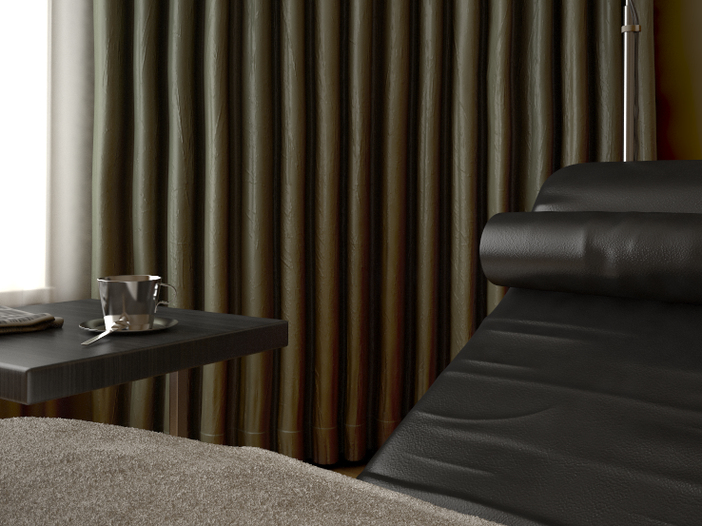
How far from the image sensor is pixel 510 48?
7.30 ft

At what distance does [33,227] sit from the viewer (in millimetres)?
2207

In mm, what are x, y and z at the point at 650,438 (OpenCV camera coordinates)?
(383, 223, 1092)

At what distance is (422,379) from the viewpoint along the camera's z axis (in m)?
2.35

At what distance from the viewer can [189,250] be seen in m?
2.20

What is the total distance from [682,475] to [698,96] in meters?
1.62

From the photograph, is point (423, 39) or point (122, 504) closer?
point (122, 504)

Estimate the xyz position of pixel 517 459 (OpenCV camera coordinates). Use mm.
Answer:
(224, 263, 1149)

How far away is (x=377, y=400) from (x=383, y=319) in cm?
23

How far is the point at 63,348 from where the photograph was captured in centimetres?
116

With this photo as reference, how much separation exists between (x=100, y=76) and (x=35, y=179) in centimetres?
32

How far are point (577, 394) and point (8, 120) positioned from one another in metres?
1.58

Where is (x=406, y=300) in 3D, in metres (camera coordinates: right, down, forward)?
(0.16, 0.10, 2.39)

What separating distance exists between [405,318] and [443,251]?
0.22 meters

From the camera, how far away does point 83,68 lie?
2.25 m

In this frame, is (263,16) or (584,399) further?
(263,16)

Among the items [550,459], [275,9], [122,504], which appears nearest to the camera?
[122,504]

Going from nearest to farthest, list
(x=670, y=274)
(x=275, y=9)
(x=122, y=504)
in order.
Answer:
1. (x=122, y=504)
2. (x=670, y=274)
3. (x=275, y=9)

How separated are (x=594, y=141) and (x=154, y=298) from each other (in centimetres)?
141

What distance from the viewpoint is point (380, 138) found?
2.29 m

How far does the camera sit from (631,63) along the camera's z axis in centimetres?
175

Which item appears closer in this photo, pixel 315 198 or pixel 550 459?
pixel 550 459

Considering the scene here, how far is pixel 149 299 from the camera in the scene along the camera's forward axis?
131 cm
